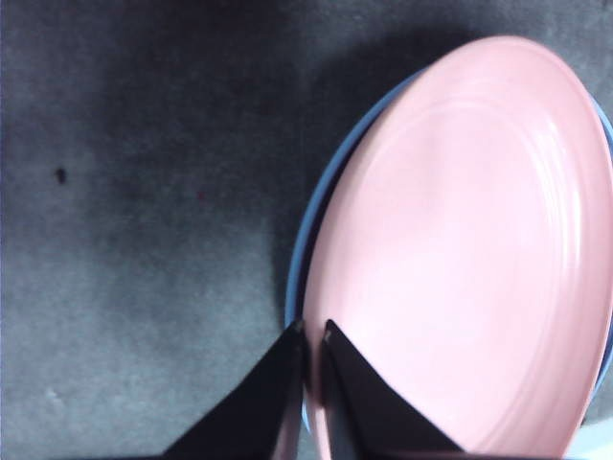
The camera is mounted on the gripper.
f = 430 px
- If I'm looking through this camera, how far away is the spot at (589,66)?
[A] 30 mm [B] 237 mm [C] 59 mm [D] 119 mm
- B
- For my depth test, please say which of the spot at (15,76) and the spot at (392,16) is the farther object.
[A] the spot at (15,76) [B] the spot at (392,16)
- B
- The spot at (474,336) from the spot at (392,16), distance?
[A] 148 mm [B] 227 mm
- A
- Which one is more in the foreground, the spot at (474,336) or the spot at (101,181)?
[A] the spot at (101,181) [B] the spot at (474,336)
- A
